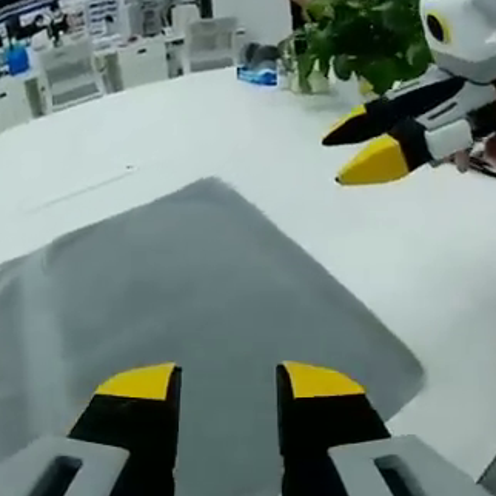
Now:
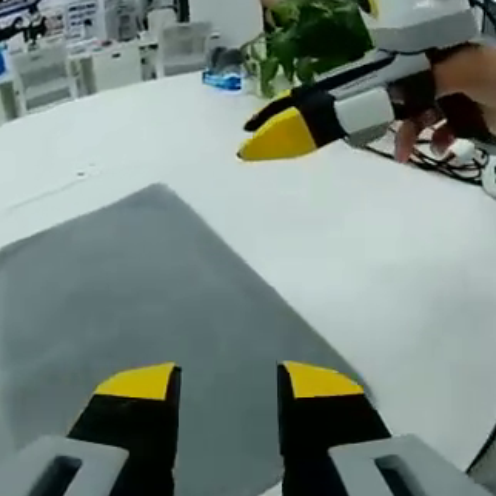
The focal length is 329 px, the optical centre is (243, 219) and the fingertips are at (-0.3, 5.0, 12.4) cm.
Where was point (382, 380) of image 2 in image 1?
[435, 362]
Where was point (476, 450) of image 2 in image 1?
out of view
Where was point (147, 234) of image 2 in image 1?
[204, 227]
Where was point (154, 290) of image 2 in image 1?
[216, 282]
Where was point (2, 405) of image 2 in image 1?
[65, 396]
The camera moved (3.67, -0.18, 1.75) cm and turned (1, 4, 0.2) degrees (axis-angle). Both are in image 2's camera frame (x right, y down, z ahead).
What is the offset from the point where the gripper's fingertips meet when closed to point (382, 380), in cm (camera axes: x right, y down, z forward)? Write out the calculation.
Same point in image 1: (435, 362)
Lens distortion: too large to triangulate
Depth by eye ≈ 21.8 cm
Right of the camera ≈ 10.9 cm
Down from the camera ≈ 12.6 cm
From the fingertips = (right, down, depth) − fingertips = (10.9, 12.6, 21.8) − (-0.3, 5.0, 12.4) = (11.2, 7.6, 9.4) cm
If I closed now, would that point be between the fingertips? no
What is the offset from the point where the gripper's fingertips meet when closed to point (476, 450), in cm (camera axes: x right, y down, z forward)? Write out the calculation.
Same point in image 1: out of view, so can't triangulate
Depth by eye ≈ 15.1 cm
Right of the camera ≈ 17.7 cm
Down from the camera ≈ 17.5 cm
From the fingertips = (right, down, depth) − fingertips = (17.7, 17.5, 15.1) − (-0.3, 5.0, 12.4) = (18.0, 12.5, 2.7) cm
If I closed now, would that point be between the fingertips? no
